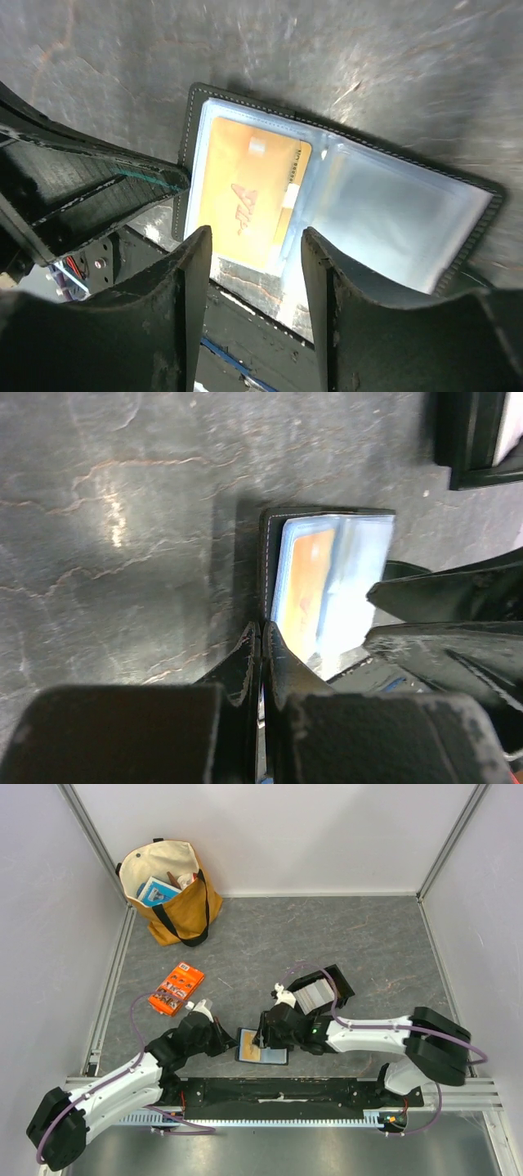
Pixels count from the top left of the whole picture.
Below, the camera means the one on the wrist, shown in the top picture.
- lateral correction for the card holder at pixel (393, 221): Right 7 centimeters
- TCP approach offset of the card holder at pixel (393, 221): 1 centimeter
